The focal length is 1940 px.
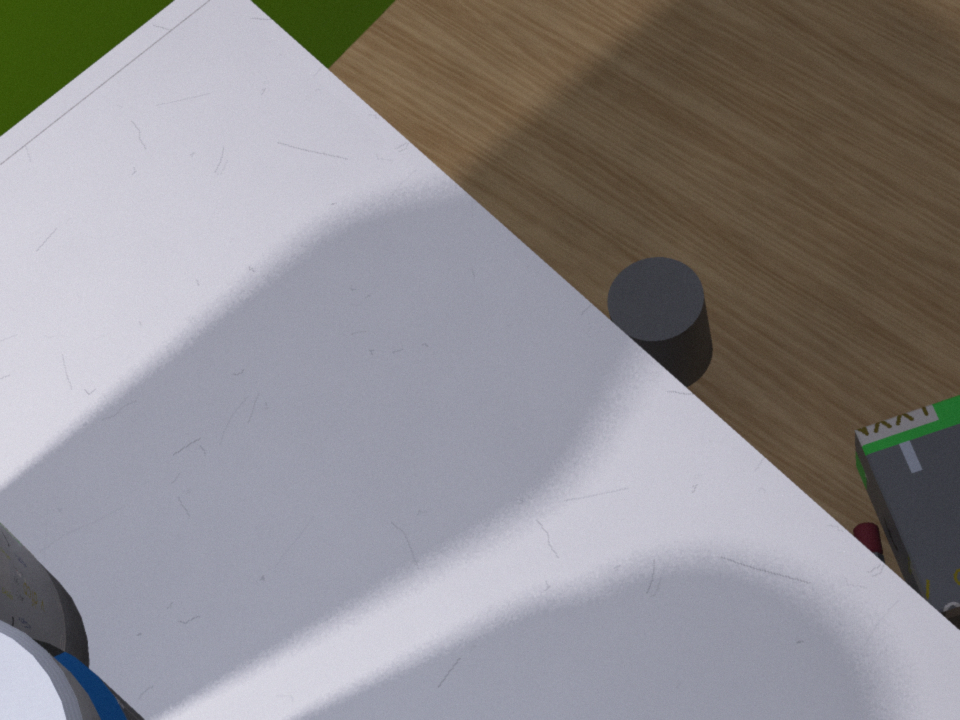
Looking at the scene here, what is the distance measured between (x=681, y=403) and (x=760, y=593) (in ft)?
0.166

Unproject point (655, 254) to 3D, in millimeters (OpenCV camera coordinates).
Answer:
(68, -41, 747)

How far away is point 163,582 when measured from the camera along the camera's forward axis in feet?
1.492

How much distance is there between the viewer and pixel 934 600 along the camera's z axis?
0.630 m

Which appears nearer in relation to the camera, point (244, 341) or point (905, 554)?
point (244, 341)

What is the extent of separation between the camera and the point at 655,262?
69.9 centimetres

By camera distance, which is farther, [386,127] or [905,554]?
[905,554]

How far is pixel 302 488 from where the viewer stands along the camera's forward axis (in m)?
0.460

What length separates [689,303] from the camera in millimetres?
689

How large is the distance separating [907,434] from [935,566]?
0.160 ft

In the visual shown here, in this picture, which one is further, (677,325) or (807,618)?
(677,325)

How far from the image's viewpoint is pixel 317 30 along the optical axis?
54.18 inches

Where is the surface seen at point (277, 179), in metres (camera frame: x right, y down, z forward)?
(-0.053, -0.047, 0.504)

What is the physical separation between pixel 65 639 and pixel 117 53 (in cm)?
17.7

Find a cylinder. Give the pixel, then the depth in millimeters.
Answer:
(664, 315), 688 millimeters

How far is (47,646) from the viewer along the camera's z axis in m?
0.336

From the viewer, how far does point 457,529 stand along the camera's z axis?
44.7 centimetres
